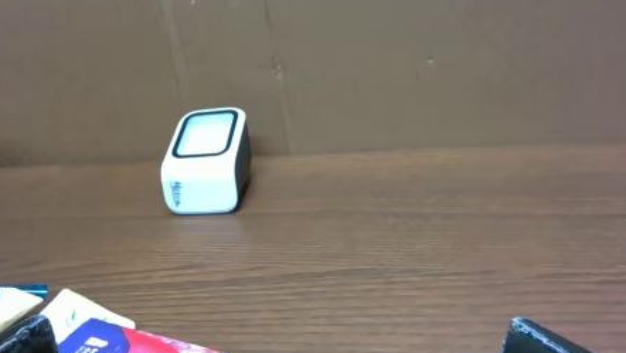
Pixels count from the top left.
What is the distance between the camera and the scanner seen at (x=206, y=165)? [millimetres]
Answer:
508
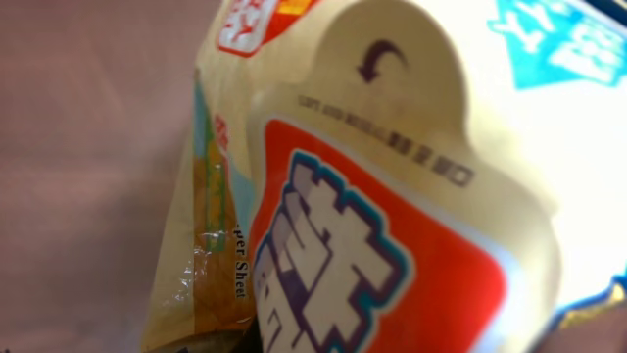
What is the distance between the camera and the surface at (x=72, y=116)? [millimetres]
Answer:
337
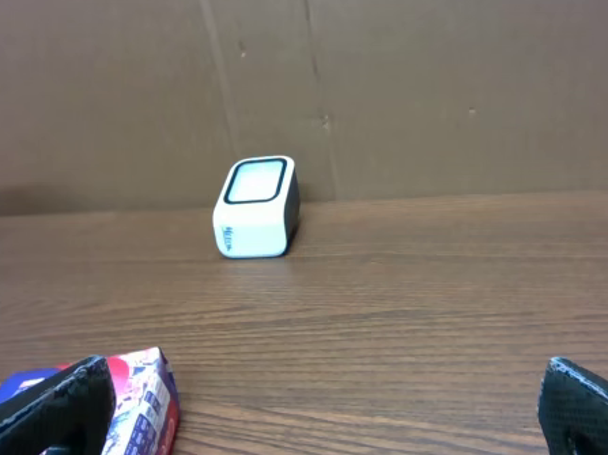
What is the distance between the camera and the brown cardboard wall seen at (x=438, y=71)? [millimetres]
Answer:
537
